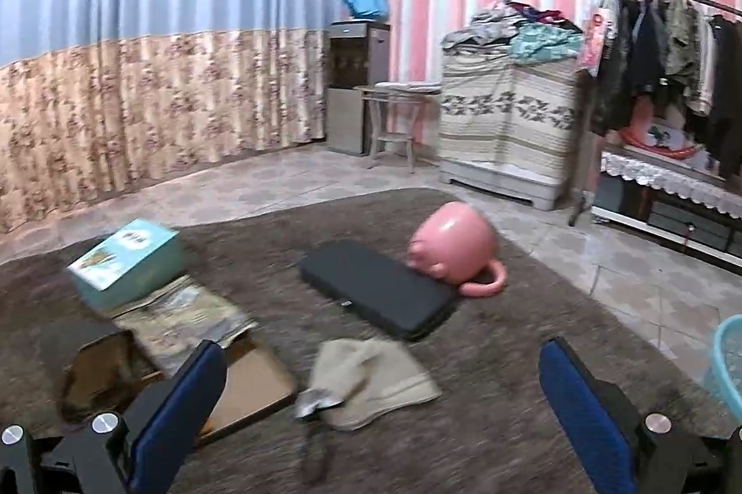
In the picture, does the path from the teal box at pixel (x=140, y=257) to the beige cloth at pixel (x=375, y=377) go down or up? -> Down
quick one: in the image, would the pink piggy bank go down or up to get to the beige cloth at pixel (x=375, y=377)? -> Down
Is the pink piggy bank wider than what fits between fingers that open to 6cm? Answer yes or no. -> Yes
Which direction, right or left, would a robot push the teal box at pixel (x=140, y=257) to get it to the beige cloth at pixel (x=375, y=377)? -> Right
Relative position in the image: is the teal box at pixel (x=140, y=257) right or left of the pink piggy bank? -> Left
